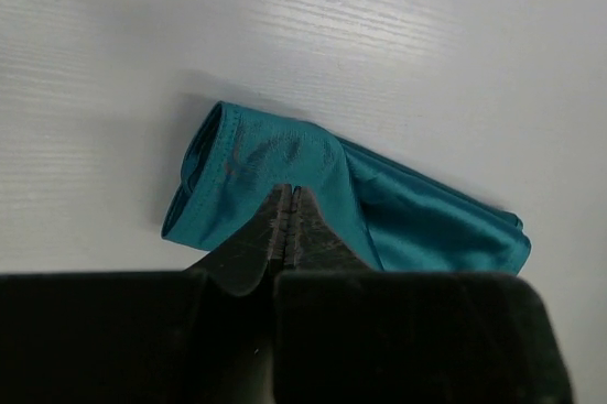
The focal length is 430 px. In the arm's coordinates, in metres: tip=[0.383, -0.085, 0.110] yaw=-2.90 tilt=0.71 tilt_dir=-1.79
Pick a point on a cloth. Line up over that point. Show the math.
Cloth: at (399, 219)
Spot straight below the gripper: (246, 143)
Error right in the picture ≈ 0.096 m
Error up in the picture ≈ -0.062 m
Picture right, in the arm's axes = (cos(yaw), sin(yaw)) = (cos(-2.90), sin(-2.90)) = (-0.971, -0.239)
Picture up, in the arm's axes = (-sin(yaw), cos(yaw)) = (0.239, -0.971)
Move = error right × picture right + error up × picture up = 0.096 × (-0.971, -0.239) + (-0.062) × (0.239, -0.971) = (-0.108, 0.037) m
Goal = tip + move = (0.383, -0.085) + (-0.108, 0.037) = (0.275, -0.048) m
Distance to move = √((-0.108)² + 0.037²) = 0.114 m
Lined up before the move (within 0.02 m)? 0.114 ≥ 0.02, so no
